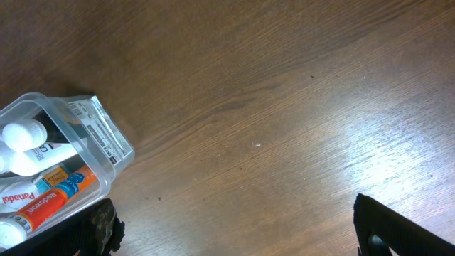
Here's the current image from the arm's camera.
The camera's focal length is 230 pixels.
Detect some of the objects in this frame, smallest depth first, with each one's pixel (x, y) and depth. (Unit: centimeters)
- dark bottle white cap: [22, 135]; 22.3 cm
- orange tube: [32, 215]; 24.7 cm
- white bottle: [31, 162]; 25.1 cm
- clear plastic container: [82, 120]; 26.5 cm

